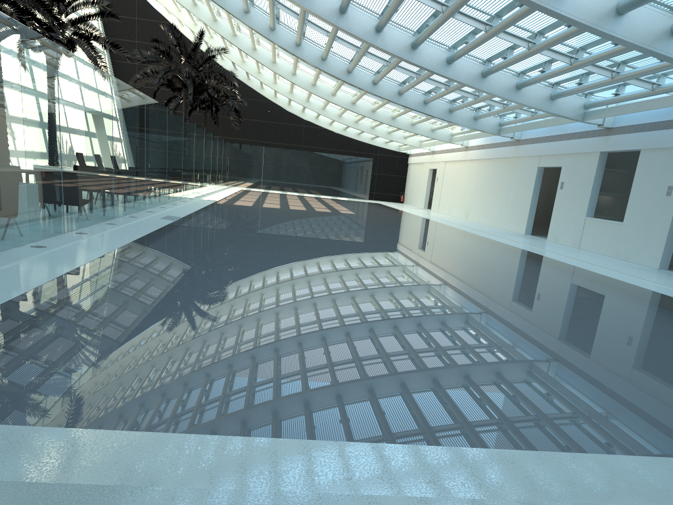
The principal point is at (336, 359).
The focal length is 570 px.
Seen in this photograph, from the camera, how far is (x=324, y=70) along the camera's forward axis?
64.1ft

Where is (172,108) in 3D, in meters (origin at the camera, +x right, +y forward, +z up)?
(-9.37, 32.73, 14.33)

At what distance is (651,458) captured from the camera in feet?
10.3

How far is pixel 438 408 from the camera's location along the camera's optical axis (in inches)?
140

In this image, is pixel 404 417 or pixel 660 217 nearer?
pixel 404 417

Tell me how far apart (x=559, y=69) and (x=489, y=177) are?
460 inches

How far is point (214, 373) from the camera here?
3739 millimetres

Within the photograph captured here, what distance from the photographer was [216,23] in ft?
79.0

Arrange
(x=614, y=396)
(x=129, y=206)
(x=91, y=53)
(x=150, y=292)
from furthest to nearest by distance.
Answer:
(x=91, y=53)
(x=129, y=206)
(x=150, y=292)
(x=614, y=396)

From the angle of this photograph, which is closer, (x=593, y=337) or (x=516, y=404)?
(x=516, y=404)

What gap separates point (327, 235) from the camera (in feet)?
43.7

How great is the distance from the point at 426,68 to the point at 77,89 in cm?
871

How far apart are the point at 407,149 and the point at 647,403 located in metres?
34.1

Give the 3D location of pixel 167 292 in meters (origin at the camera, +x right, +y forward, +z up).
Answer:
(-1.72, 5.86, 0.68)

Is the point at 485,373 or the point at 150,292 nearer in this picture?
the point at 485,373

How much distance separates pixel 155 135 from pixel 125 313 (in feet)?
38.2

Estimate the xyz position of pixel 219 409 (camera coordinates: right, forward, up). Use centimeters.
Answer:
(-65, 319, -28)

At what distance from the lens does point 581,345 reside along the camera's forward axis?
548 centimetres

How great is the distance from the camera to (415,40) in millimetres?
13578

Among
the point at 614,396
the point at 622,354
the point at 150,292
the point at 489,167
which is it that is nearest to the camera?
the point at 614,396

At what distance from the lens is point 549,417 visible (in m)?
3.59

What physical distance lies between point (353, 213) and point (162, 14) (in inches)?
857

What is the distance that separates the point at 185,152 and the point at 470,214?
12.8 meters
